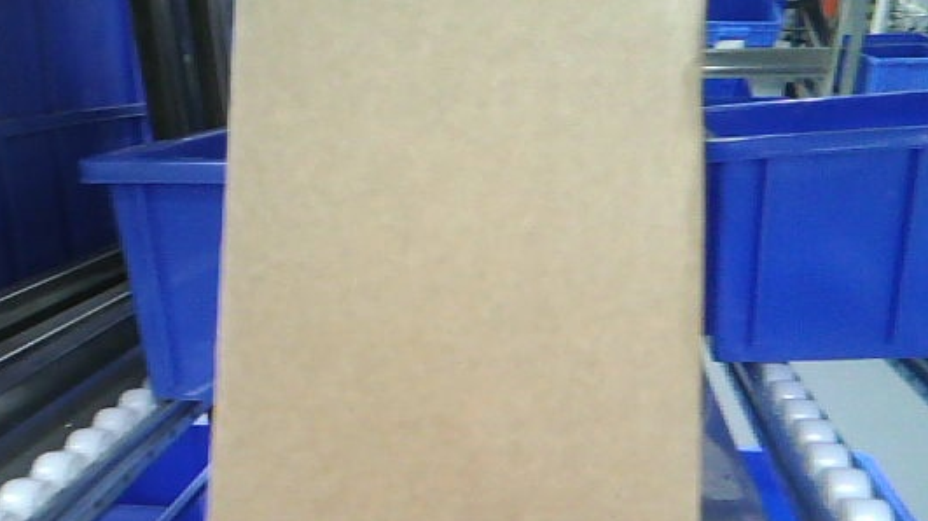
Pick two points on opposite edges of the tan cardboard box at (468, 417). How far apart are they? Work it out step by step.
Physical span ≈ 4.8 cm
Endpoints: (215, 414), (699, 421)
Span in the image = √((699 - 215)² + (421 - 414)²) = 484 px
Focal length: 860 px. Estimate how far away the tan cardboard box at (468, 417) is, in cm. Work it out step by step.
Distance = focal length · physical span / span in the image = 860 · 4.8 / 484 = 8.5 cm
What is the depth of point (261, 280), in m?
0.086
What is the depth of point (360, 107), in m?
0.087
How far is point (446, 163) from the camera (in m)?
0.087
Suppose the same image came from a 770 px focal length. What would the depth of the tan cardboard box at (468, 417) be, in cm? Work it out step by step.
Distance = focal length · physical span / span in the image = 770 · 4.8 / 484 = 7.6 cm
